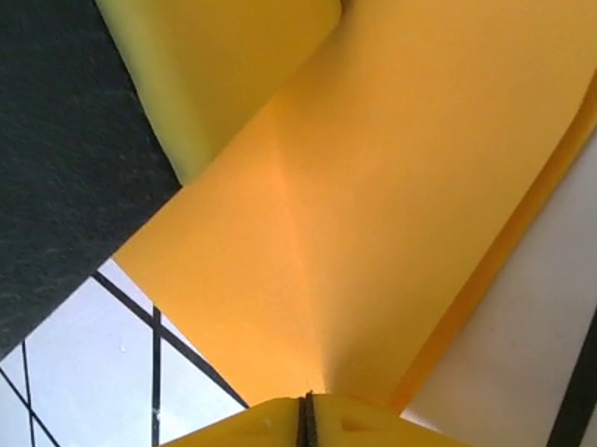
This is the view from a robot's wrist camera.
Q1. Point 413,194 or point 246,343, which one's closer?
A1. point 413,194

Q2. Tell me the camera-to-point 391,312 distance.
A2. approx. 9.6 centimeters

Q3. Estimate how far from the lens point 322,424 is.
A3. approx. 7.9 centimeters

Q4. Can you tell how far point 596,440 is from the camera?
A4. approx. 7.7 centimeters

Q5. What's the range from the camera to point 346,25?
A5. approx. 9.0 centimeters

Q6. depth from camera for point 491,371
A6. approx. 8.6 centimeters

